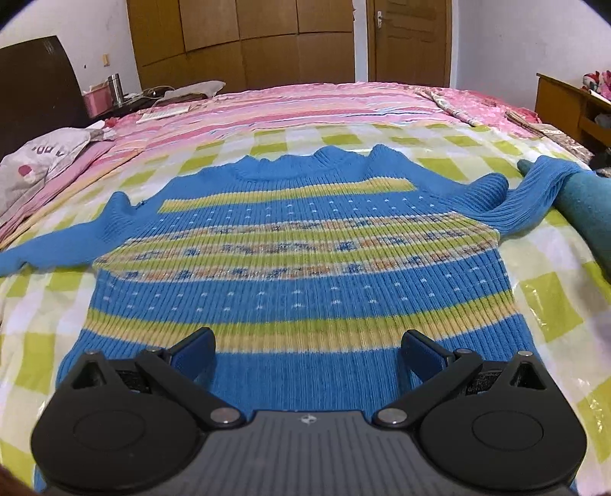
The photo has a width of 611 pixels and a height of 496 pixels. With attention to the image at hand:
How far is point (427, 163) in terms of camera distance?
33.6 cm

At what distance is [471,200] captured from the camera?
9.79 inches

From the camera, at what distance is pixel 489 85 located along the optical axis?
1.77 m

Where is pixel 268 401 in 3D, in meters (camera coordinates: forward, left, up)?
(0.139, 0.021, -0.073)

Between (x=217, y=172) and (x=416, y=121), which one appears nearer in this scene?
(x=217, y=172)

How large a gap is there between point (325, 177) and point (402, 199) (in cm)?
9.0

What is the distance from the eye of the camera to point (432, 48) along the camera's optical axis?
2003 millimetres

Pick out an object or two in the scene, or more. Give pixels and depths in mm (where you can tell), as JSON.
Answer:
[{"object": "small blue knit sweater", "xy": [298, 274], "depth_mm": 205}, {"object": "grey pillow", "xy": [42, 160]}, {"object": "green-and-white checked plastic sheet", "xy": [549, 305], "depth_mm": 170}]

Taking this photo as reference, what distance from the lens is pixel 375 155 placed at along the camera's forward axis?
0.32 metres

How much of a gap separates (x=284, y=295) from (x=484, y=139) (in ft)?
1.65

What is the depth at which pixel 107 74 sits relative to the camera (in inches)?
46.65

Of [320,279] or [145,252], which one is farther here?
[145,252]

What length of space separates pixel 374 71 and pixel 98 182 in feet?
8.67

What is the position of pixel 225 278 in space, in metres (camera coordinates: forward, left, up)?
(0.208, 0.062, -0.010)

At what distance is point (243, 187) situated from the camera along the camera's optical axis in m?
0.31

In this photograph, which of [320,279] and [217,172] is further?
[217,172]

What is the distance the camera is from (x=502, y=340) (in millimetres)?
152

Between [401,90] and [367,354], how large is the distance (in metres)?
0.94
